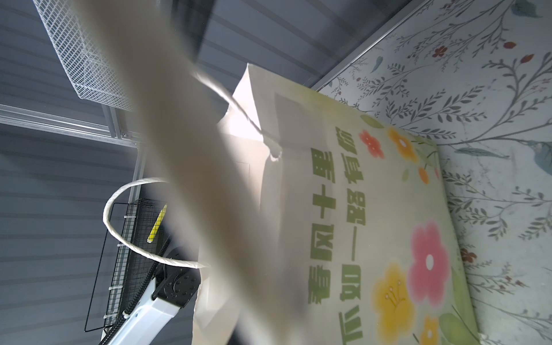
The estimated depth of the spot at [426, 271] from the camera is 16.0 centimeters.
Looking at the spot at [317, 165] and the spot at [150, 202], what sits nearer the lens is the spot at [317, 165].
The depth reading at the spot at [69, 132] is 63.3 centimeters.
